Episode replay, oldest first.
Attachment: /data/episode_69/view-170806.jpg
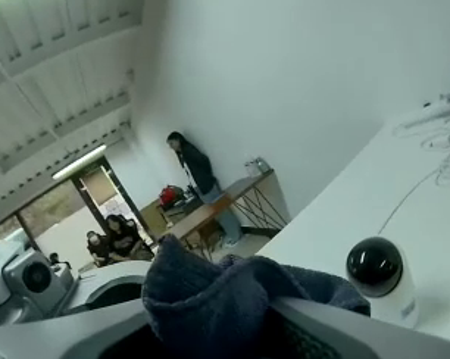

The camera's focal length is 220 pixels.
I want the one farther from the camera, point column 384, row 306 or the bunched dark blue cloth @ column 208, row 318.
point column 384, row 306
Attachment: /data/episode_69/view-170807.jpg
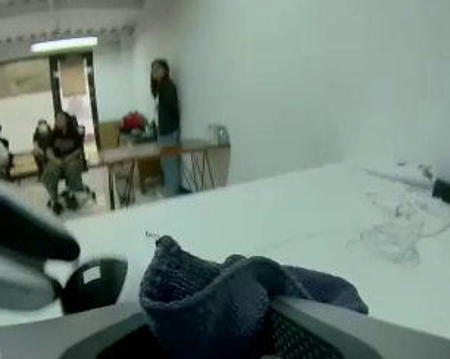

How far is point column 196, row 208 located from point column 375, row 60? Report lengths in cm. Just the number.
83
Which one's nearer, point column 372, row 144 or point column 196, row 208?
point column 196, row 208
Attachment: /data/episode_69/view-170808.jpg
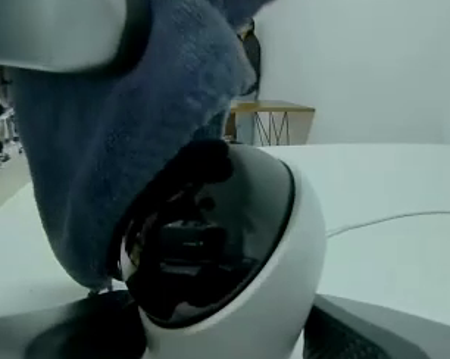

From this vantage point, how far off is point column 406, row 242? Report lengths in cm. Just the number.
18
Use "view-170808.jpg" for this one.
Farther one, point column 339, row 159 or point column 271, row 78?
point column 271, row 78
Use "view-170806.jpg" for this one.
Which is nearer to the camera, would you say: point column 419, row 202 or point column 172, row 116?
point column 419, row 202
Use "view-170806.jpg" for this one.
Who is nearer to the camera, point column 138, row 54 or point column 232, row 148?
point column 232, row 148
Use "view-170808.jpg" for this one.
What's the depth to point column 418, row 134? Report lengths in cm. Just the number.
72
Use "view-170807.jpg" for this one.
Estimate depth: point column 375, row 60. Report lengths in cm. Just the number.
68
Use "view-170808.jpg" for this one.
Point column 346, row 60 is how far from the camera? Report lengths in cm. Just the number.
106
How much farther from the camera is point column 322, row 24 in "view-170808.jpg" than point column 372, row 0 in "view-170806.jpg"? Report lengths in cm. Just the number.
54
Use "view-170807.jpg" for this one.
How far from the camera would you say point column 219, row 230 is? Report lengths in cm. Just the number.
39
